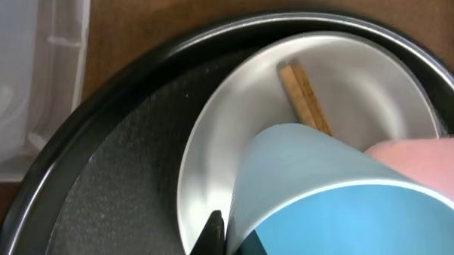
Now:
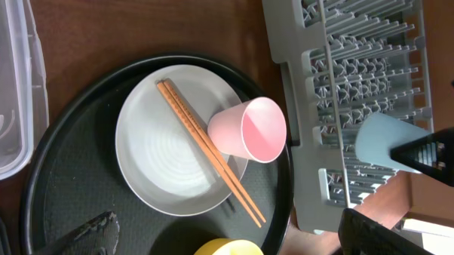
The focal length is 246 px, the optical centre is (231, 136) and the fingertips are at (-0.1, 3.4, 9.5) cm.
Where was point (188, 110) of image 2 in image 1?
[330, 129]
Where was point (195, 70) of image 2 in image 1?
[358, 50]
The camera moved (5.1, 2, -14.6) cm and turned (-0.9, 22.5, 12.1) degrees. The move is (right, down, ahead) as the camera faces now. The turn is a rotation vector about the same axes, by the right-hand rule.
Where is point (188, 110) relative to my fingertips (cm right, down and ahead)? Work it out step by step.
Same point in image 1: (330, 129)
Lens distortion: small
With the camera's turn undone = (330, 129) rotated by (0.9, -22.5, -12.1) degrees = (225, 116)
Disparity in x = 225 - 188 = 37 px
Pixels from centre = 225 - 231 = -6 px
Depth = (focal length * move right - pixels from centre * move ahead) / disparity = (246 * 5.1 - (-6) * (-14.6)) / 37 = (1254.6 - 87.6) / 37 = 1167 / 37 = 31.5 cm
Right of the camera = (x - centre x) * depth / focal length = (188 - 231) * 31.5 / 246 = -5.5 cm
Down from the camera = (y - centre y) * depth / focal length = (110 - 136) * 31.5 / 246 = -3.3 cm
Offset = (right, down, depth) - fingertips = (-5.5, -3.3, 31.5) - (-0.1, 3.4, 9.5) = (-5.4, -6.7, 22.0) cm
Between the fingers? no
